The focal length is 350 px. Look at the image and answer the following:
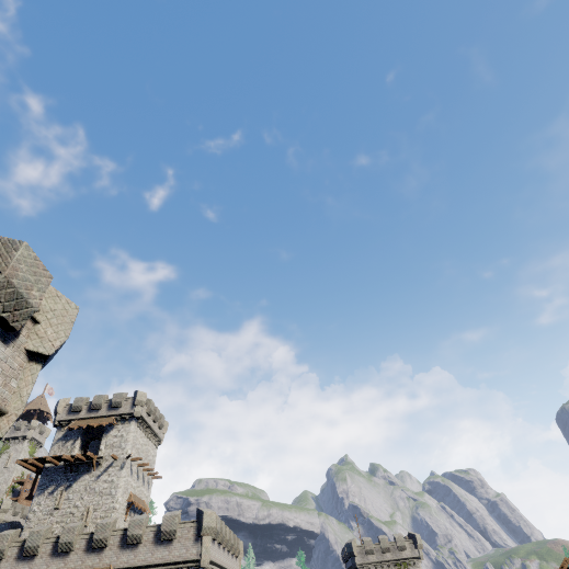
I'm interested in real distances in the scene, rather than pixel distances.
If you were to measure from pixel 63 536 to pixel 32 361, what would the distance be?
33.0 meters

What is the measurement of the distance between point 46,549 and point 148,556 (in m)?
9.32

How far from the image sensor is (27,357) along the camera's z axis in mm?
9135

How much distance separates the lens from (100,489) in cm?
3968

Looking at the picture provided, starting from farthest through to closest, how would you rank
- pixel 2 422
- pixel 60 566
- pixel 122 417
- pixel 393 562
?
pixel 393 562 → pixel 122 417 → pixel 60 566 → pixel 2 422

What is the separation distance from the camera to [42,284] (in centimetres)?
914

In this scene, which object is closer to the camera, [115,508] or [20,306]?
[20,306]

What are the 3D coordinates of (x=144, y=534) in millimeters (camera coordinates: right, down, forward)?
(-12635, 22321, 31933)

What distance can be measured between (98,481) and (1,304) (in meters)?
41.7

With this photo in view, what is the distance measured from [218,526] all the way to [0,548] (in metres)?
18.9

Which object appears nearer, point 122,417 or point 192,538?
point 192,538

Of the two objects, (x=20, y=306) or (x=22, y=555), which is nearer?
(x=20, y=306)

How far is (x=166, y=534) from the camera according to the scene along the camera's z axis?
3152cm

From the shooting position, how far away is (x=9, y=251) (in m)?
8.41

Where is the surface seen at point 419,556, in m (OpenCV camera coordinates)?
(20.67, 41.75, 55.82)

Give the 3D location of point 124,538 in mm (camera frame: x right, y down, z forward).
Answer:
(-14338, 22613, 31769)

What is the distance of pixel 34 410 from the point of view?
78949 mm

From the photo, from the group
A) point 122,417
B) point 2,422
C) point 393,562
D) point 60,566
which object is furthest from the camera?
point 393,562

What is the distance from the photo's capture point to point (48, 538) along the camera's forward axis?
3200cm

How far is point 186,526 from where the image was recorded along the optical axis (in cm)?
3213

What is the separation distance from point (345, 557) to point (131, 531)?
4363cm

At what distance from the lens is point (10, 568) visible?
30.6m

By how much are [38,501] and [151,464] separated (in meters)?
13.3
